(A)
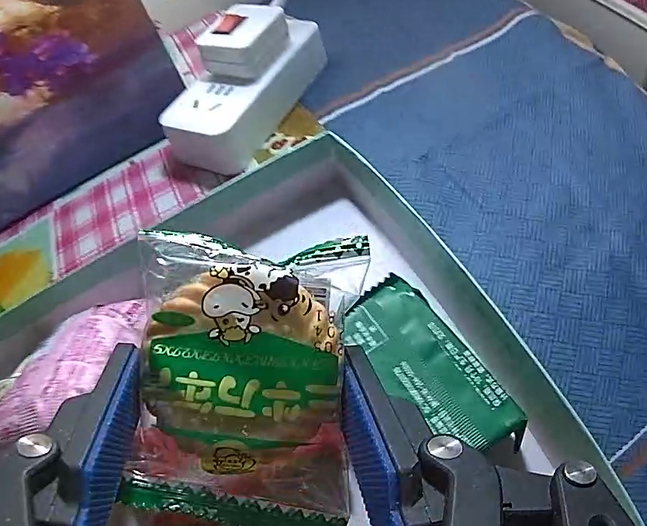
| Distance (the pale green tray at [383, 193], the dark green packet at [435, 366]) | 0.078 metres. |
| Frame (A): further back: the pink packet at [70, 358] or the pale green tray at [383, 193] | The pale green tray. |
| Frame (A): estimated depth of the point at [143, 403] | 0.108 metres. |
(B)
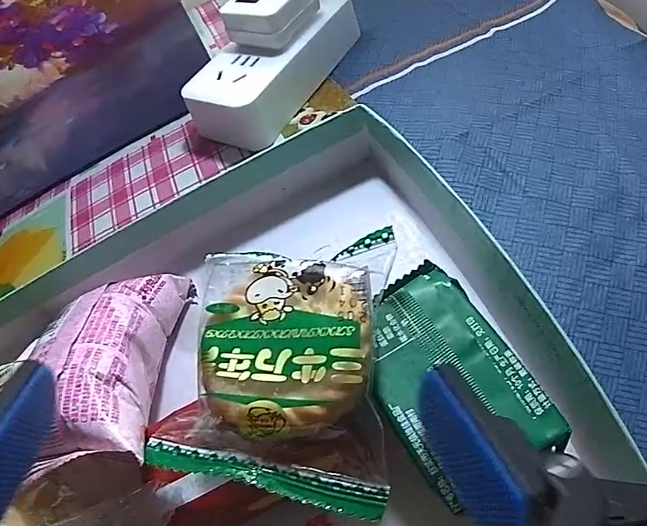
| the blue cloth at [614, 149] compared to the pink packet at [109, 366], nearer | The pink packet. |
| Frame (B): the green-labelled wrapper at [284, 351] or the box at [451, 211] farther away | The box. |
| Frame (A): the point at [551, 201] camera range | 0.205 metres. |
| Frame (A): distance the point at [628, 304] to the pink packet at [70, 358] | 0.219 metres. |
